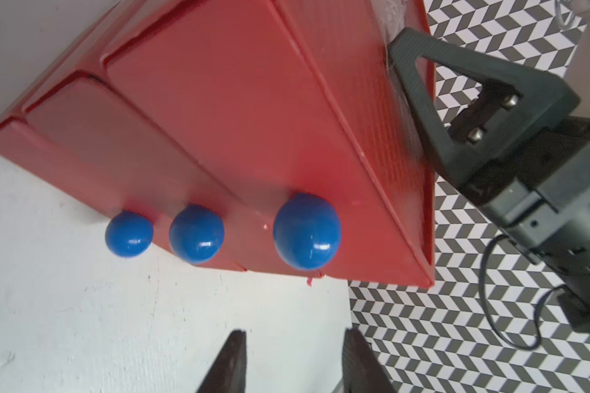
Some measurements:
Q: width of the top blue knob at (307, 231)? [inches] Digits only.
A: 1.1
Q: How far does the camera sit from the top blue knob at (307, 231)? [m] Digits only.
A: 0.124
